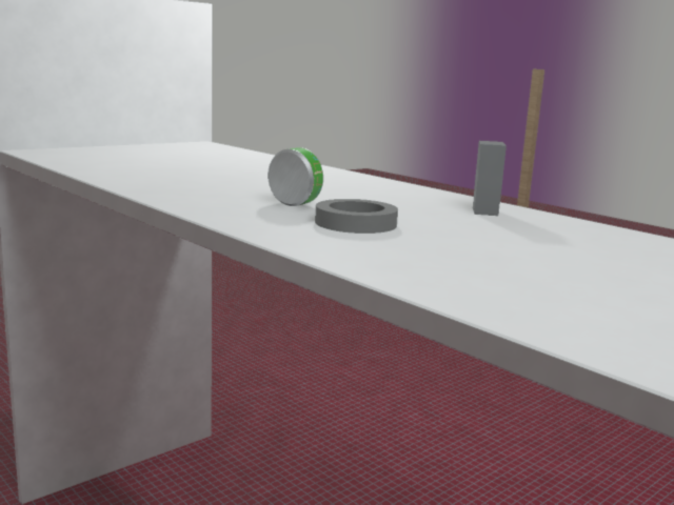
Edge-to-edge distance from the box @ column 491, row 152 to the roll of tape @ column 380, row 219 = 15.0 cm
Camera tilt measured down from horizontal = 15 degrees
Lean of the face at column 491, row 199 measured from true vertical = 0 degrees
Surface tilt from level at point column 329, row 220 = 90 degrees
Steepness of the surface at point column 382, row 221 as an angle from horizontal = 90 degrees
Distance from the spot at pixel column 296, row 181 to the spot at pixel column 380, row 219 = 18.1 cm
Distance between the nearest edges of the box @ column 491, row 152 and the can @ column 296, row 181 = 22.8 cm
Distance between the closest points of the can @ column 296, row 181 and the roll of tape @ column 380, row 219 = 4.5 cm
